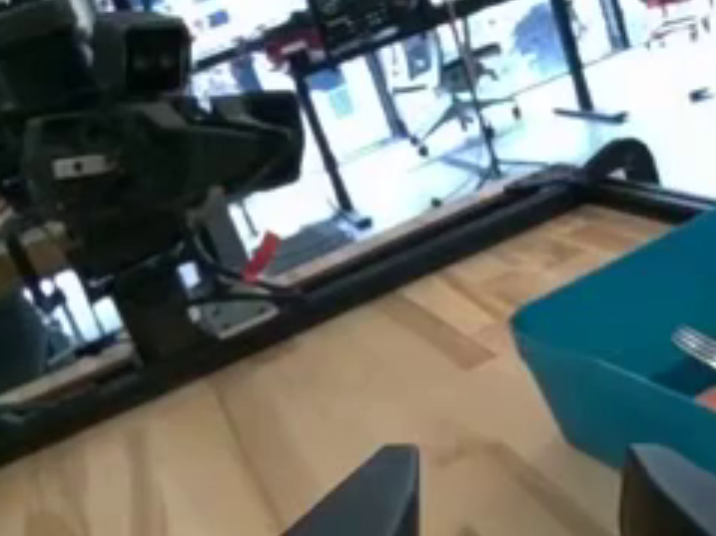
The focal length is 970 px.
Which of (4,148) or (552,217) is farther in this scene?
(552,217)

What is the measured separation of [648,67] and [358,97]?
1.274 metres

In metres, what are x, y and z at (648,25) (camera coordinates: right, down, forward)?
(1.250, -1.039, 4.158)

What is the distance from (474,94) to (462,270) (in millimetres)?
3322

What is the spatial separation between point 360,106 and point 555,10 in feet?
2.890

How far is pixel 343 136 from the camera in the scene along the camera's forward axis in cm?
405.1

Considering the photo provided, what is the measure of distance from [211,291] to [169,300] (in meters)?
0.064

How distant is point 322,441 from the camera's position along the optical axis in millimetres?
536

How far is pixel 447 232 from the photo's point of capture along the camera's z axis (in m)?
0.778

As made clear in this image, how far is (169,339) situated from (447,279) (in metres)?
0.208

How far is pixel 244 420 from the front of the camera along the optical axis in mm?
595

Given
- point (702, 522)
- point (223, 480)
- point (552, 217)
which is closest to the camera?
point (702, 522)

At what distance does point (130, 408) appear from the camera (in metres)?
0.698

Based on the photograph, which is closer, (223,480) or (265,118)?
(223,480)

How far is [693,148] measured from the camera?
12.411 ft

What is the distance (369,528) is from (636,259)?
0.445 metres

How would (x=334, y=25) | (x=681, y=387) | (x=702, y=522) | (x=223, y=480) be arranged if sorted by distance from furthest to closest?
1. (x=334, y=25)
2. (x=223, y=480)
3. (x=681, y=387)
4. (x=702, y=522)

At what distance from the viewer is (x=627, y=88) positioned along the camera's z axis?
417.6 cm

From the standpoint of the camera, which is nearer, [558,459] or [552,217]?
[558,459]

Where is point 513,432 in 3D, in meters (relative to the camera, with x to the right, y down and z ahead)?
(0.078, 0.082, 0.478)

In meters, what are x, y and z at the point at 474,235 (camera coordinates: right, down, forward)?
(0.093, -0.025, 0.764)

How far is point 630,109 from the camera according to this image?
13.336 ft

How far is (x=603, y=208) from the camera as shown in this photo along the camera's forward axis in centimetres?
77.9
